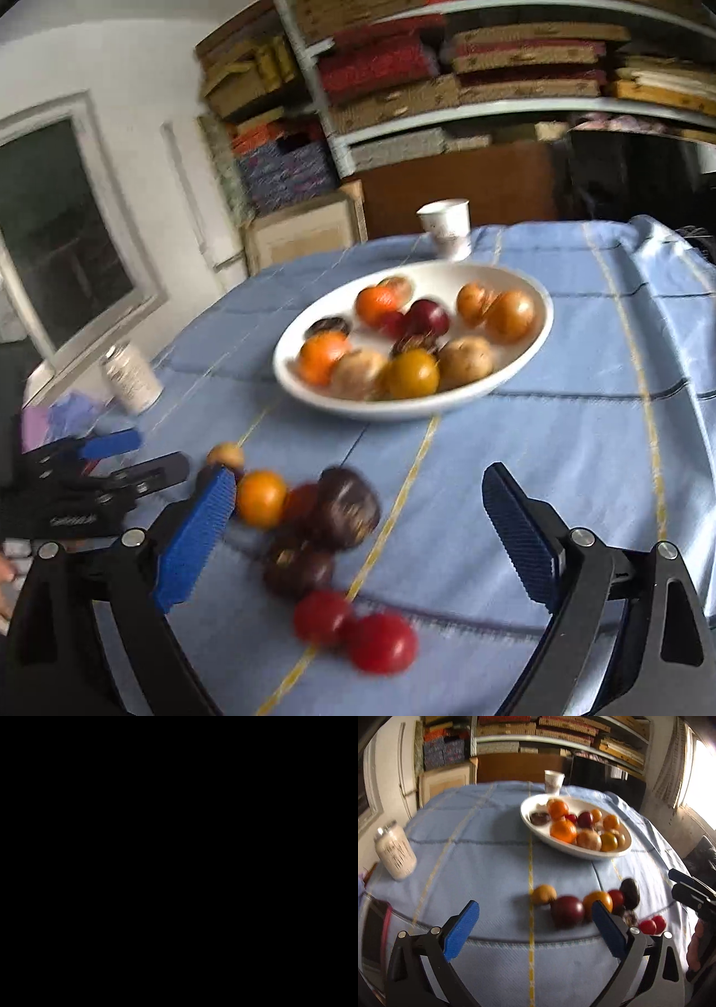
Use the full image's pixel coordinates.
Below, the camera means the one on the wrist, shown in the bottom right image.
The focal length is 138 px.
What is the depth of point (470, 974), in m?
0.10
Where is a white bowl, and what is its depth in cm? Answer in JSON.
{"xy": [572, 802], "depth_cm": 36.4}
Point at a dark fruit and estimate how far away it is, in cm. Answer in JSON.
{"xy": [630, 892], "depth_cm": 15.0}
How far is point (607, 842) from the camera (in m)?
0.22
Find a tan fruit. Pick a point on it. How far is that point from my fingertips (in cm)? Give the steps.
Where the fingertips would meet: pixel (534, 899), depth: about 13.1 cm
Tan fruit: pixel (543, 894), depth: about 15.4 cm
Ahead = object depth - fingertip depth = 15.4 - 13.1 = 2.3 cm
Right of the fingertips: about 1.0 cm
Down from the fingertips: about 0.0 cm
Distance = sqrt(ahead^2 + right^2 + down^2) = sqrt(2.3^2 + 1.0^2 + 0.0^2) = 2.5 cm
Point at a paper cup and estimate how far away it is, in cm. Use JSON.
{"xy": [553, 782], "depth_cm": 42.1}
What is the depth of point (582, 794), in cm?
52.5
